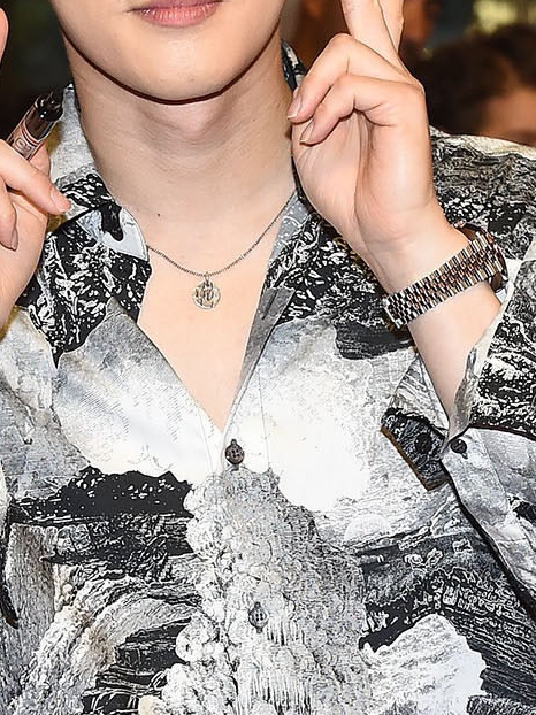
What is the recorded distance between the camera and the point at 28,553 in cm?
137

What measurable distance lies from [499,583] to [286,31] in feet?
18.3

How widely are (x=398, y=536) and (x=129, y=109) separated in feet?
1.24

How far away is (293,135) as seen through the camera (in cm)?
138

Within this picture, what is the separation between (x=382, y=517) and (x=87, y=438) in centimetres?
22

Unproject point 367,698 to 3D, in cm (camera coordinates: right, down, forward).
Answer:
(7, 24, 135)

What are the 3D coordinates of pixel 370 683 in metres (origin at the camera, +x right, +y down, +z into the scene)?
(0.07, 0.23, 1.35)

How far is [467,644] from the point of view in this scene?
136cm

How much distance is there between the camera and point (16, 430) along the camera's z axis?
4.57ft

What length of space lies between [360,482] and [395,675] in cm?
14

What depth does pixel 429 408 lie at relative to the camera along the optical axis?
1.37 meters

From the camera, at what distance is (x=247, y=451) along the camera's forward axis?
1.37m

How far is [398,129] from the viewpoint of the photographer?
1310 millimetres

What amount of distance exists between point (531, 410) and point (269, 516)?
0.20 meters

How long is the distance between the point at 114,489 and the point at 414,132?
12.8 inches

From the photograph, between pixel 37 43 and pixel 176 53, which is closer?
pixel 176 53

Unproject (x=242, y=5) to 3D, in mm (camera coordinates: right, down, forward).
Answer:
(-18, -250, 1374)

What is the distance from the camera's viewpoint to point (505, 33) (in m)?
3.44

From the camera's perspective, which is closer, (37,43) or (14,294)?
(14,294)

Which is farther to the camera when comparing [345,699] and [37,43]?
[37,43]

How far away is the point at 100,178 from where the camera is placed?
4.96 ft
